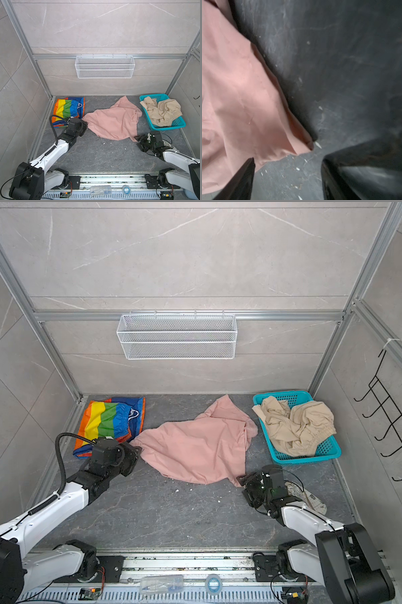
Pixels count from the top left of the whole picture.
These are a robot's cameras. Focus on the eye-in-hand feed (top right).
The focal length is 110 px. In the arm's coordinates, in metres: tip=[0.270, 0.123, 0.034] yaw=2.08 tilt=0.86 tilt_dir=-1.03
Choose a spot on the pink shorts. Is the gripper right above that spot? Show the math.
Pink shorts: pixel (231, 97)
Where the gripper would land: (299, 152)
Gap right in the picture ≈ -0.110 m
Gap up in the picture ≈ 0.019 m
Picture right, in the arm's axes = (cos(yaw), sin(yaw)) = (cos(2.08), sin(2.08)) = (-0.487, 0.873)
Picture up, in the arm's axes = (-sin(yaw), cos(yaw)) = (-0.873, -0.487)
Move = gap right × picture right + gap up × picture up = -0.110 × (-0.487, 0.873) + 0.019 × (-0.873, -0.487) = (0.037, -0.105) m
Target = tip + move = (0.270, 0.123) + (0.037, -0.105) = (0.307, 0.018) m
Distance to move = √(0.037² + (-0.105)²) = 0.111 m
Lined up (within 0.02 m)? 0.111 ≥ 0.02, so no
